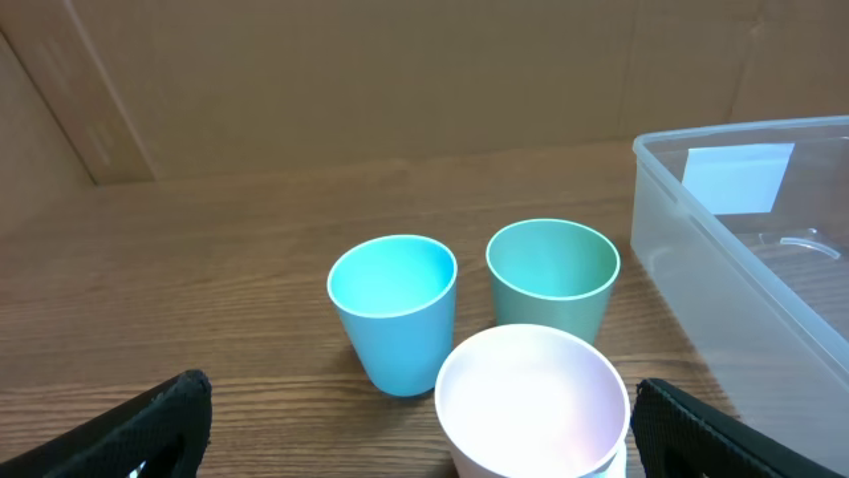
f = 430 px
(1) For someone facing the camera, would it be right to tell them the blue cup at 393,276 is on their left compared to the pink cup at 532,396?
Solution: no
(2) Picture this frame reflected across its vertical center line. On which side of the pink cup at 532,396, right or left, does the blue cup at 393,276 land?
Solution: right
